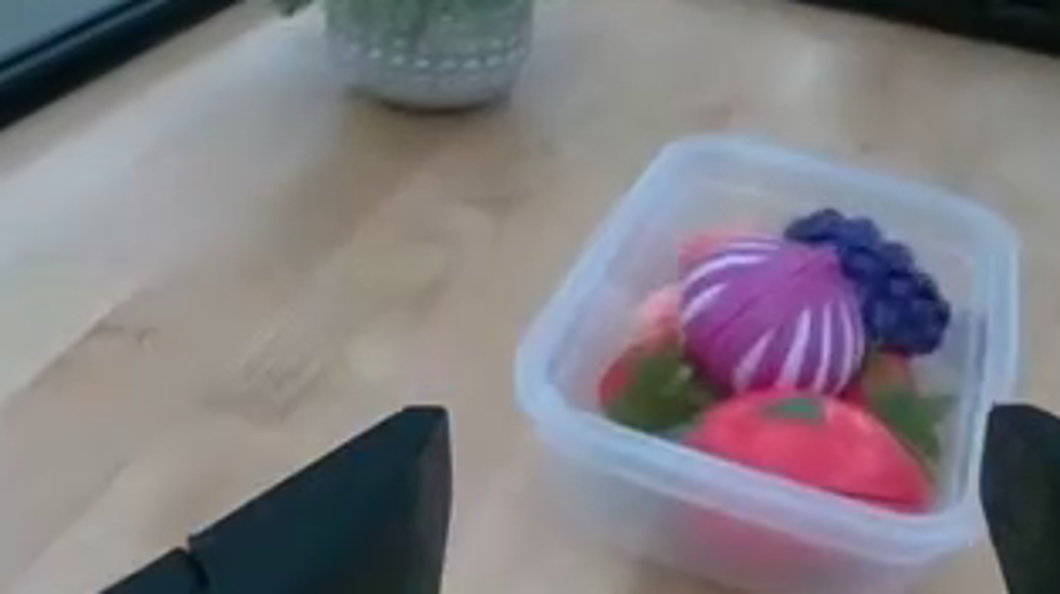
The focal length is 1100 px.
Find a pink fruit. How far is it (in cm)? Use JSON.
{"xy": [771, 325], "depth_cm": 30.1}
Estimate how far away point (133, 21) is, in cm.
50.8
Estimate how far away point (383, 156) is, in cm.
45.8
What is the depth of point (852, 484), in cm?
26.6
